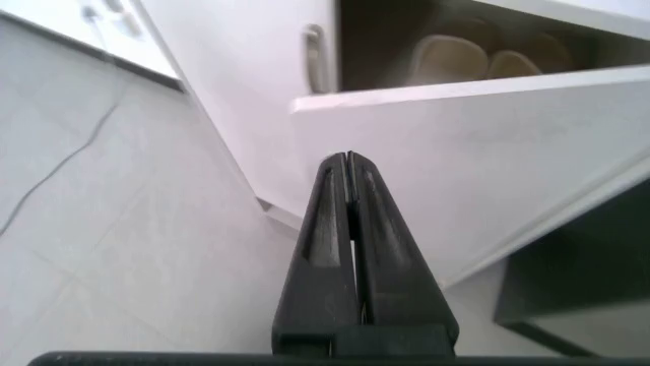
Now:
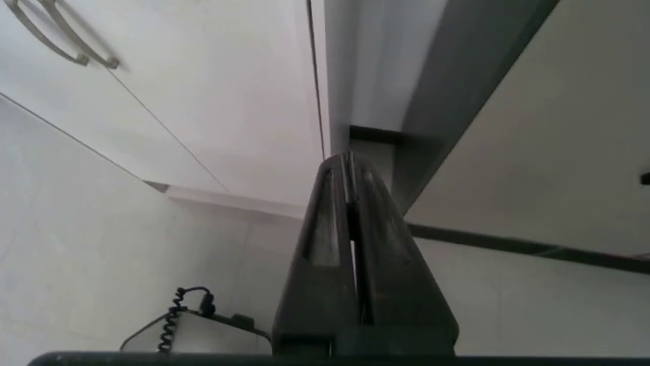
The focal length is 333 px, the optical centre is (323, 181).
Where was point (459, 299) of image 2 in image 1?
out of view
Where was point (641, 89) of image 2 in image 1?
out of view
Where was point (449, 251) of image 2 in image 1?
out of view
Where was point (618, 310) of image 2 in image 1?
out of view
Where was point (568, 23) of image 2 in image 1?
out of view
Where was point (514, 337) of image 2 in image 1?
out of view
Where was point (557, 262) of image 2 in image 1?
out of view
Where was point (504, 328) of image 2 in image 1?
out of view
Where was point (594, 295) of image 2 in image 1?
out of view
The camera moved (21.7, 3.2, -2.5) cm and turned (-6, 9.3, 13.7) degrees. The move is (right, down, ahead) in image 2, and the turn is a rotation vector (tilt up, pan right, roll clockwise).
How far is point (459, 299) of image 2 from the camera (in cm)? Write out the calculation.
In image 1: out of view, so can't triangulate
Estimated depth: about 95.4 cm
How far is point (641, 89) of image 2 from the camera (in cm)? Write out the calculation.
In image 1: out of view, so can't triangulate
Estimated depth: about 33.1 cm
